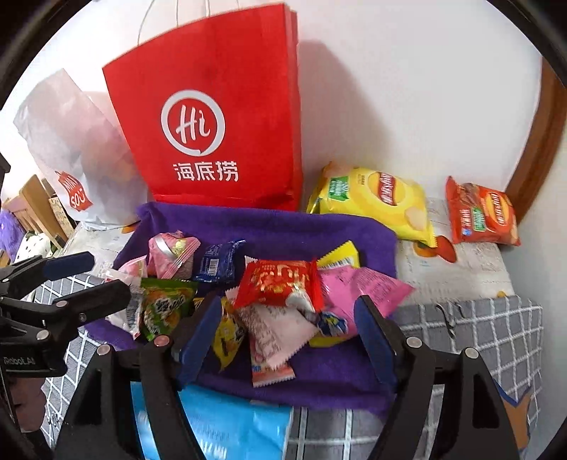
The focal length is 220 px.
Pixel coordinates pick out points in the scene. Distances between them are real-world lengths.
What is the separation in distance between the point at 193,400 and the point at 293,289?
119 millimetres

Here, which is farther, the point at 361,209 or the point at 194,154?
the point at 361,209

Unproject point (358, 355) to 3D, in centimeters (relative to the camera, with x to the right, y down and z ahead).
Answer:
(6.5, 10.7, 17.6)

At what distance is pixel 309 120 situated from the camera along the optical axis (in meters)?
0.291

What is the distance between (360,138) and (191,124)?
0.796 ft

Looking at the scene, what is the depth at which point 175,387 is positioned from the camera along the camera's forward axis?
54mm

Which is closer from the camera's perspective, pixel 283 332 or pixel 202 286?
pixel 283 332

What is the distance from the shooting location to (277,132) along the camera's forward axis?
0.650 ft

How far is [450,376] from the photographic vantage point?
0.180 feet

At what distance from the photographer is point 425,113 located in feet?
0.800

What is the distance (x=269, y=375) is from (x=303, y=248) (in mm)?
156

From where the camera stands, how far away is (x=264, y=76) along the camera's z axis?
15.2 cm

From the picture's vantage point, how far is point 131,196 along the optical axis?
0.948ft

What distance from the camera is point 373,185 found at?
0.950ft

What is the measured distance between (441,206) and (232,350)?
40.9 centimetres

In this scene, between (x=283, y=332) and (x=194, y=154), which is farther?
(x=194, y=154)

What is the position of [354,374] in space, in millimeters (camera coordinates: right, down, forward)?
(59, 119, 161)
